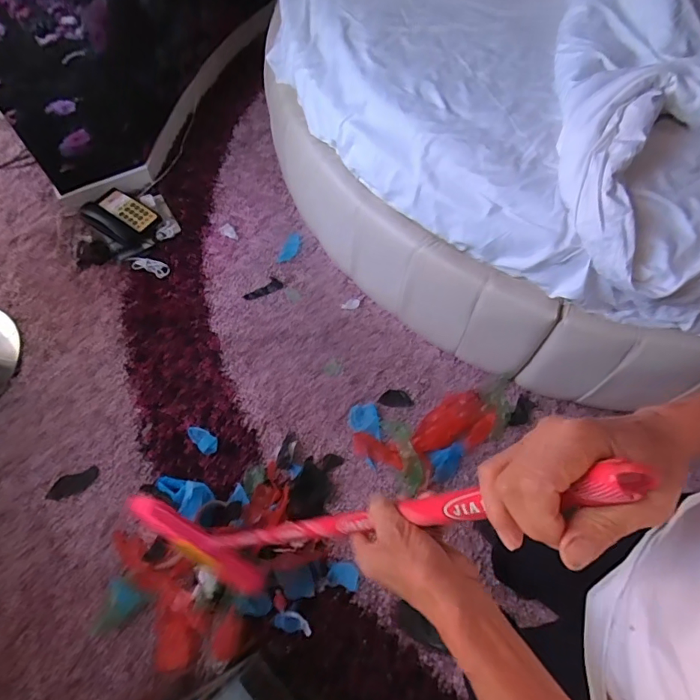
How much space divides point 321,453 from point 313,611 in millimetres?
359

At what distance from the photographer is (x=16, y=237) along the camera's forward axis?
1.48 metres

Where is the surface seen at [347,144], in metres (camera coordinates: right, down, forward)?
(-0.007, -0.517, 1.156)

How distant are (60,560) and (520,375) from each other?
4.064 ft

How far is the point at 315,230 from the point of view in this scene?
1.48 metres

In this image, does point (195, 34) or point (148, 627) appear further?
point (195, 34)

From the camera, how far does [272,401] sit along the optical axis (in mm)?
1277

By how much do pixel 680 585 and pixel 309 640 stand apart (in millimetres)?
928

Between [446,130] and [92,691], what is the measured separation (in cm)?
142.2

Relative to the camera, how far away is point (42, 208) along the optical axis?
5.036 feet

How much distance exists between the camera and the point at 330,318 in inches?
55.31

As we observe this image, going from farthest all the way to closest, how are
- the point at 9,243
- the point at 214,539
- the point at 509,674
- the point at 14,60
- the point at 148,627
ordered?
the point at 9,243 → the point at 14,60 → the point at 148,627 → the point at 214,539 → the point at 509,674

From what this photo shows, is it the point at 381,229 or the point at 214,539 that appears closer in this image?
the point at 214,539

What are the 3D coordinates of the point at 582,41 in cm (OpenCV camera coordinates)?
(54.7, -72.5, 108.1)

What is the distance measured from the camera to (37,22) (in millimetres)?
1098

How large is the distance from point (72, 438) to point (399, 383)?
886 mm

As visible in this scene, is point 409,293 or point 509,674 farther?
point 409,293

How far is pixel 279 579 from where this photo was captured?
1024 mm

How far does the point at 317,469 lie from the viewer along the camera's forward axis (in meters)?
1.17

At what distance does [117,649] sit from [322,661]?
1.458ft

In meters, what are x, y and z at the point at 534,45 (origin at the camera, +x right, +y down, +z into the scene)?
(0.461, -0.760, 1.147)

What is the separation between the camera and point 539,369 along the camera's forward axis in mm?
1216

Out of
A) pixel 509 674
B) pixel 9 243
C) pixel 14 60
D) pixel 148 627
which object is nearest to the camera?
pixel 509 674
